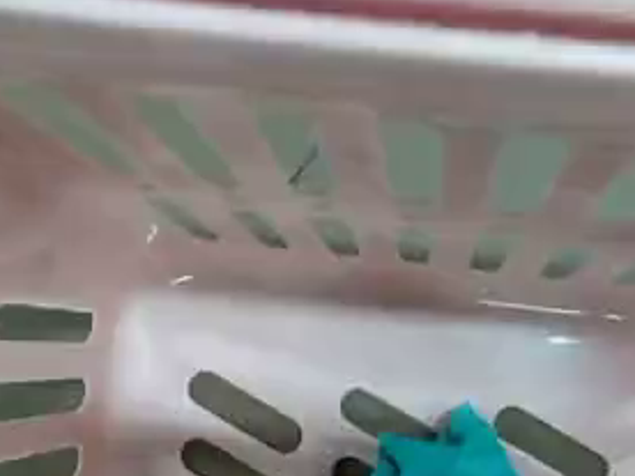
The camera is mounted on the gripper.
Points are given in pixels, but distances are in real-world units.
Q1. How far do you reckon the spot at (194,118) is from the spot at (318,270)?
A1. distance from the spot at (194,118) to the spot at (318,270) is roughly 113 millimeters

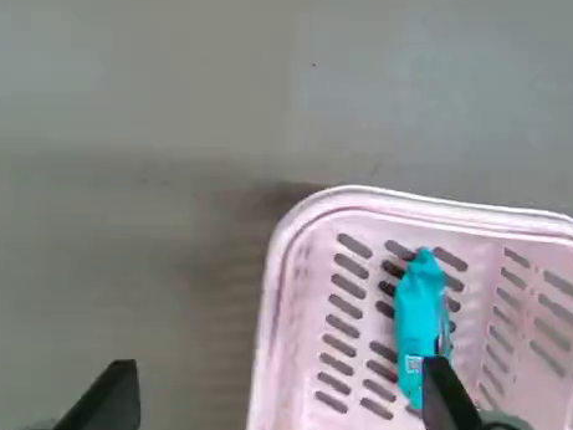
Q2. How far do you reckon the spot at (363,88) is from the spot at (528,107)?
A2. distance from the spot at (363,88) to the spot at (528,107) is roughly 137 millimeters

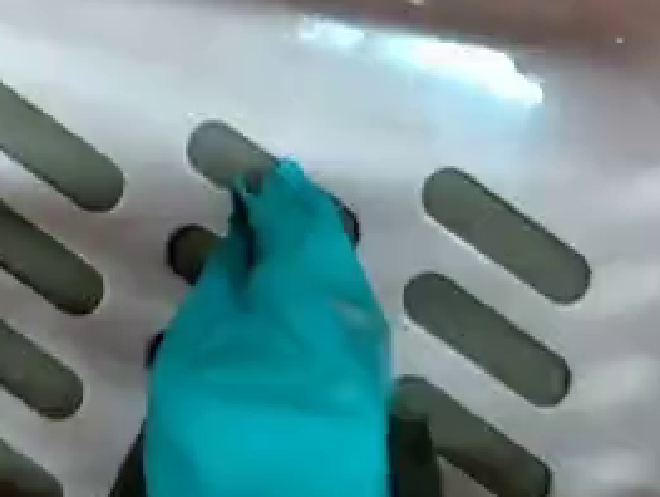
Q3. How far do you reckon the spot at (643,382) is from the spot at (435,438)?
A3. distance from the spot at (643,382) to the spot at (435,438) is roughly 37 millimeters

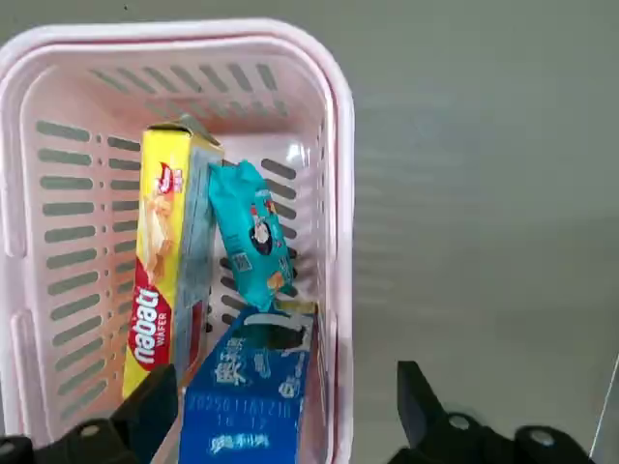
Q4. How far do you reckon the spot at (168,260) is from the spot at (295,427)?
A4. distance from the spot at (168,260) to the spot at (295,427) is roughly 143 millimeters

